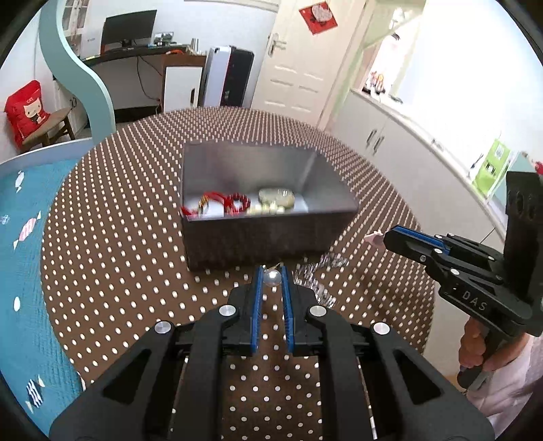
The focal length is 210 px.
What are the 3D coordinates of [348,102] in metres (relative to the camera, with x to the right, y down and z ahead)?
(0.496, -0.755, 1.136)

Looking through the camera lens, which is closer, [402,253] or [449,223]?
[402,253]

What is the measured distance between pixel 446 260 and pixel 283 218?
0.122 metres

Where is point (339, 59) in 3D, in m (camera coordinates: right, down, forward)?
(0.724, -1.708, 1.662)

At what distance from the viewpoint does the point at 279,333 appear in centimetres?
14.5

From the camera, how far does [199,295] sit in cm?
15.0

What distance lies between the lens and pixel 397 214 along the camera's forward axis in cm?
30.8

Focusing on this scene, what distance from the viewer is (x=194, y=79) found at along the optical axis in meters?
1.157

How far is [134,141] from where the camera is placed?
10.15 inches

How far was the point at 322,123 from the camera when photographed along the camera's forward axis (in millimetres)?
2308

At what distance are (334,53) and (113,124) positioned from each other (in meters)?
2.148

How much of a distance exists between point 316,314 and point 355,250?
0.568 feet

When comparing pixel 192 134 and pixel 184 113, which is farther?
pixel 184 113

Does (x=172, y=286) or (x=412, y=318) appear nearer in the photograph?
(x=172, y=286)

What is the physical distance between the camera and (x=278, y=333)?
0.145 m

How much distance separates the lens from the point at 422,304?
0.638ft

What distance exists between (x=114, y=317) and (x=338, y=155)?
0.423m
